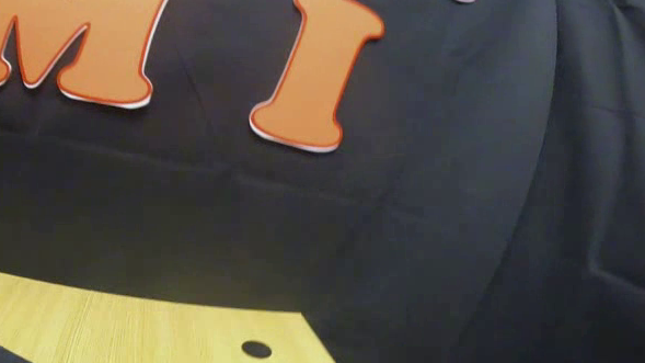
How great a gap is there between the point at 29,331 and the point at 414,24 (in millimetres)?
732

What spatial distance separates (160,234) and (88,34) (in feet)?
1.068

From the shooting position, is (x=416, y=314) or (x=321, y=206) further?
(x=416, y=314)

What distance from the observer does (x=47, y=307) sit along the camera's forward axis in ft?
1.125

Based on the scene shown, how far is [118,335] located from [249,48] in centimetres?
45.2

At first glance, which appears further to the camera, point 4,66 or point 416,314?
point 416,314

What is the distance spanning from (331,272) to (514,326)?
429 mm

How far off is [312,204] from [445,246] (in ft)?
0.992

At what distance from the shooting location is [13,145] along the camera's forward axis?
320 mm

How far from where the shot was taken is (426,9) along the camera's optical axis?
1.615ft

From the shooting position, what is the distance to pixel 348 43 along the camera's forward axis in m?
0.458

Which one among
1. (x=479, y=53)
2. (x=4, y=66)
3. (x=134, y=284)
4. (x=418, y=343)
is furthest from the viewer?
(x=418, y=343)

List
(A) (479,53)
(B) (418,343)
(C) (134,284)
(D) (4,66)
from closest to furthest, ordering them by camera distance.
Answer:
(D) (4,66)
(C) (134,284)
(A) (479,53)
(B) (418,343)

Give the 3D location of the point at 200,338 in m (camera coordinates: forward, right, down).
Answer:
(0.417, -0.164, 0.244)

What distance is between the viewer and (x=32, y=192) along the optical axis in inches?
13.73

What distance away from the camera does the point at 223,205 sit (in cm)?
47.3

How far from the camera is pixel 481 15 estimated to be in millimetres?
534

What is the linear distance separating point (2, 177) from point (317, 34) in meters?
0.477

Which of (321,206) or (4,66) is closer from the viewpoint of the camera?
(4,66)

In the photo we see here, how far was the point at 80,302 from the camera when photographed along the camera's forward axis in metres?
0.390

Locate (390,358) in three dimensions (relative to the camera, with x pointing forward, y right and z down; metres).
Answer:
(0.670, 0.164, 0.428)

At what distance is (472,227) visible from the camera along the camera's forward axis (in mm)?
660

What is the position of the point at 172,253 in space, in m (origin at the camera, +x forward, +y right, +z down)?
(0.466, -0.217, 0.117)
